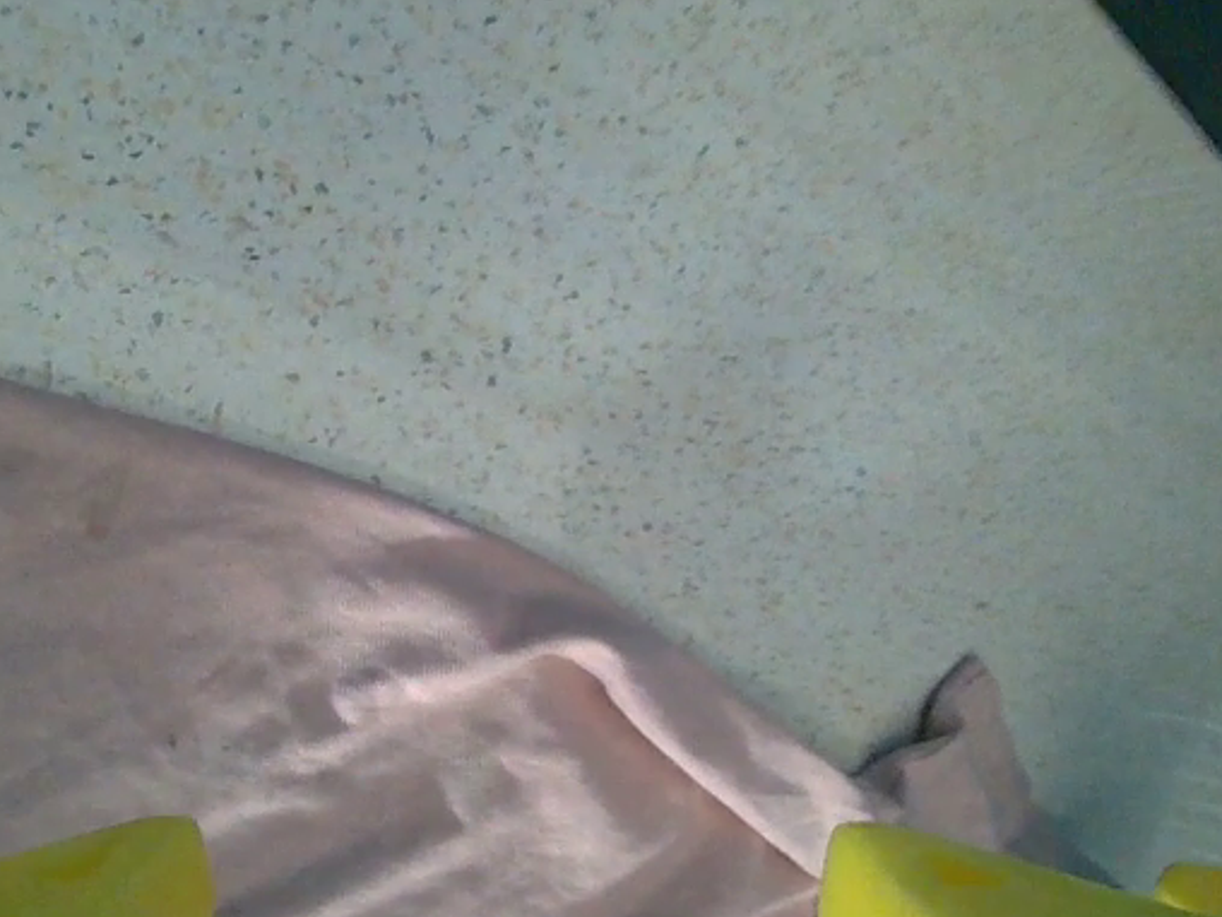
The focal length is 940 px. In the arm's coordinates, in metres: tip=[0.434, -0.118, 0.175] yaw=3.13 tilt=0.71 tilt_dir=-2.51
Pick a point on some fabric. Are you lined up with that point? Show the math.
Fabric: pixel (518, 855)
Spot straight below the gripper: (141, 625)
Gap right in the image ≈ 0.110 m
Gap up in the image ≈ -0.083 m
Image right, in the arm's axes = (cos(yaw), sin(yaw)) = (cos(3.13), sin(3.13)) = (-1.000, 0.012)
Image up, in the arm's axes = (-sin(yaw), cos(yaw)) = (-0.012, -1.000)
Move = gap right · image right + gap up · image up = 0.110 · (-1.000, 0.012) + (-0.083) · (-0.012, -1.000) = (-0.109, 0.084) m
New position = tip + move = (0.434, -0.118) + (-0.109, 0.084) = (0.325, -0.034) m
Distance to move = √((-0.109)² + 0.084²) = 0.138 m
Lined up (within 0.02 m)? 0.138 ≥ 0.02, so no
